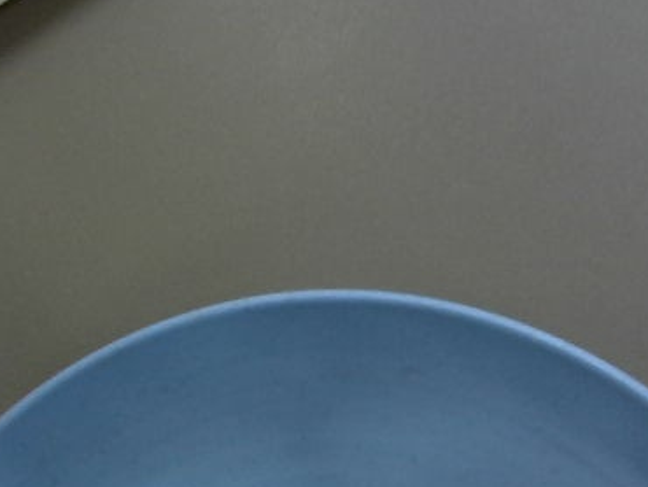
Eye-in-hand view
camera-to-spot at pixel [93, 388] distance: 185mm
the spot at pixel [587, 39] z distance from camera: 226mm
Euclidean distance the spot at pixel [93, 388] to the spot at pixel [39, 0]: 130mm
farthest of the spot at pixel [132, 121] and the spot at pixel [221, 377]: The spot at pixel [132, 121]
